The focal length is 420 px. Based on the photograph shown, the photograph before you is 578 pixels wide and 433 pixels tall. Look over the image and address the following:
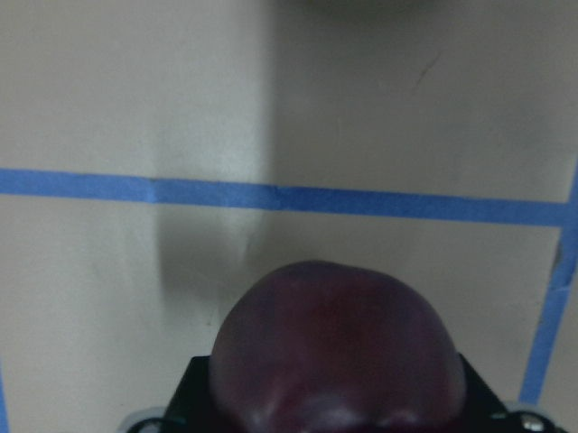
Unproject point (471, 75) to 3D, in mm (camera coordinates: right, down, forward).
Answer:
(66, -53, 154)

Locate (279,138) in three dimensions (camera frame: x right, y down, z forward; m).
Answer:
(-0.004, -0.030, 0.158)

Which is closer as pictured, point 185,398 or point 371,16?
point 185,398

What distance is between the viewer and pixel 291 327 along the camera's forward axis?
5.74 inches

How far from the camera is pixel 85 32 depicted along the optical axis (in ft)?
0.481

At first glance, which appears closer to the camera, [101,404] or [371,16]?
[371,16]

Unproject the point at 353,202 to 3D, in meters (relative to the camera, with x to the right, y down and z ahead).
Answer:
(0.025, -0.006, 0.166)

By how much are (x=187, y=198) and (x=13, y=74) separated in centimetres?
7.5

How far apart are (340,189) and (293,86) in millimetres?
43

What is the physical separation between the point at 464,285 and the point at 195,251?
4.44 inches

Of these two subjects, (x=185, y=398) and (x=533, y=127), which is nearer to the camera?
(x=185, y=398)

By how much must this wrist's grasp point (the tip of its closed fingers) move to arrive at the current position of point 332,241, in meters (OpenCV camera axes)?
(0.004, -0.048, 0.009)

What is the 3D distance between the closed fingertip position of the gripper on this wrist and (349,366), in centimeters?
2.6

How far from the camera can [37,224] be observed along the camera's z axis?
165 mm

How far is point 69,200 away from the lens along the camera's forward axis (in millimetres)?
162

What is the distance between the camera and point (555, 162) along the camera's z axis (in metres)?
0.163

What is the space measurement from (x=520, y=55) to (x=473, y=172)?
0.045 meters

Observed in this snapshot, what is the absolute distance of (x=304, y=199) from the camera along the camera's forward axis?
165 mm

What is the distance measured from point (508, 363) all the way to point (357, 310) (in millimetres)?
86

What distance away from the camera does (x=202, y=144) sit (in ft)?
0.518

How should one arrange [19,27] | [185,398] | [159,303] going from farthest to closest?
1. [159,303]
2. [19,27]
3. [185,398]

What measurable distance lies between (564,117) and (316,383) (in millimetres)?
135

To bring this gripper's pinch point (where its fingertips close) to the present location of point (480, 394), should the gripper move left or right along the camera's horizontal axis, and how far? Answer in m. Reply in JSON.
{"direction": "right", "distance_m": 0.041}

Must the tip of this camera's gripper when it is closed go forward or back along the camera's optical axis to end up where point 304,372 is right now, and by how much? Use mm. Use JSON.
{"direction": "back", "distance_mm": 25}

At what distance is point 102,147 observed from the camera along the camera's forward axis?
15.7 cm

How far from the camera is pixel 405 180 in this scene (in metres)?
0.164

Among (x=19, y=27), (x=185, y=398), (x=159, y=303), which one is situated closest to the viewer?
(x=185, y=398)
